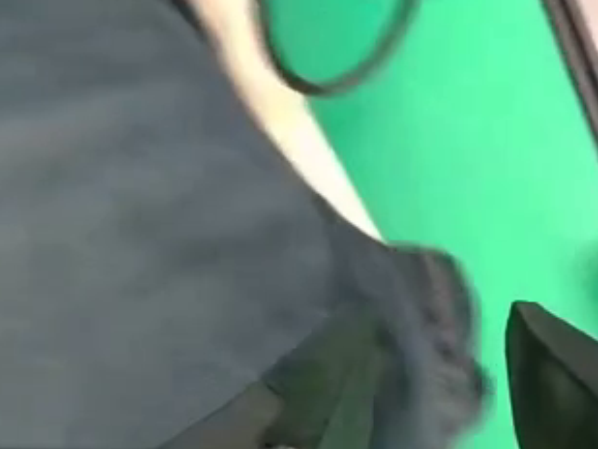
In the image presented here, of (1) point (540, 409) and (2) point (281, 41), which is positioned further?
(2) point (281, 41)

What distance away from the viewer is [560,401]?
0.242 ft

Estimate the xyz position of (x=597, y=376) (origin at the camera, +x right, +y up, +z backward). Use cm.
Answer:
(3.5, -1.8, -7.1)

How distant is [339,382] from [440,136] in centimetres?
23.7

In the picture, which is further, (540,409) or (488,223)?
(488,223)

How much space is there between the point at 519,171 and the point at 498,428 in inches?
4.71

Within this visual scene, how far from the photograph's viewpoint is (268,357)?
0.699ft

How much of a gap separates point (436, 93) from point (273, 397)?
258 mm

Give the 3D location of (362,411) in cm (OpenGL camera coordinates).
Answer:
(1.0, -2.7, -9.1)

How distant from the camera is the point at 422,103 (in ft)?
0.987

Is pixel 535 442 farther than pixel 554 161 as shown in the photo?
No

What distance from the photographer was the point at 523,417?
8.7 cm

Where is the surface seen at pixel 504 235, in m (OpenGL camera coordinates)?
(0.094, -0.005, -0.278)

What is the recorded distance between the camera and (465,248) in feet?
0.900

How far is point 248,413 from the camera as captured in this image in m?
0.067

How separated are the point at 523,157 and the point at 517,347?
224mm

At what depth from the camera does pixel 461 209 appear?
0.922 feet

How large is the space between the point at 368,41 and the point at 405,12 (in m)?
0.028

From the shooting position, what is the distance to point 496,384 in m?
0.253

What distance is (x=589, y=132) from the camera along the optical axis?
302mm

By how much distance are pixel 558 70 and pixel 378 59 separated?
0.316 ft
